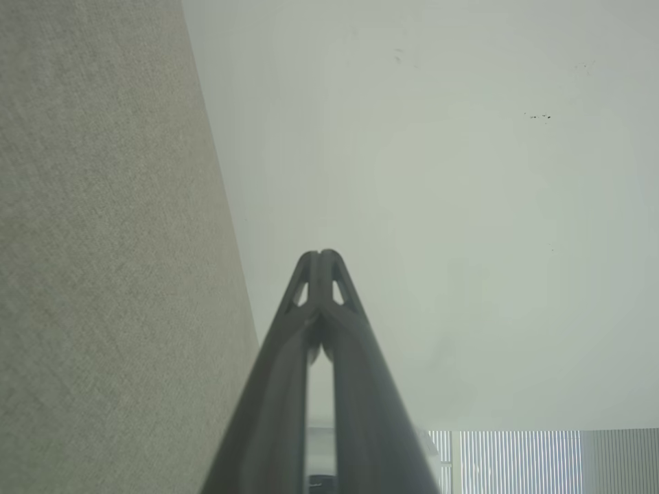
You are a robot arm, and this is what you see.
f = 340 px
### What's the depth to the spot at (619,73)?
50.1 centimetres

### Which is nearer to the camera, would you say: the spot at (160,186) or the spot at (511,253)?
The spot at (160,186)

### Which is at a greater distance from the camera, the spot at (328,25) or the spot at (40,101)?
The spot at (328,25)

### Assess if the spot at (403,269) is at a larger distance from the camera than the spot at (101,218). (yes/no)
Yes

